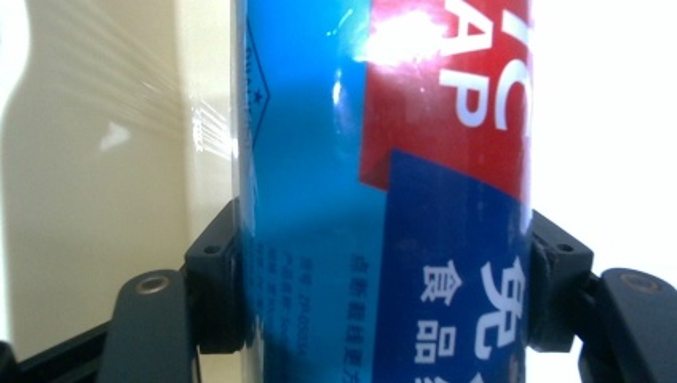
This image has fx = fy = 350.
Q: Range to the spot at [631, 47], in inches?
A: approx. 11.8 inches
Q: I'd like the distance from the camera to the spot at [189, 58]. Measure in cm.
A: approx. 26.0 centimetres
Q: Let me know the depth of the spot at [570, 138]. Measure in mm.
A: approx. 296 millimetres
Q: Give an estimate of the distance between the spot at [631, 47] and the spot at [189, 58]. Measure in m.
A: approx. 0.371 metres
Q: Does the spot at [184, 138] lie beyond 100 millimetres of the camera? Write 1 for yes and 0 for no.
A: 1
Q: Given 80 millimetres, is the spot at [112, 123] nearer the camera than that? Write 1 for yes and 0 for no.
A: 0
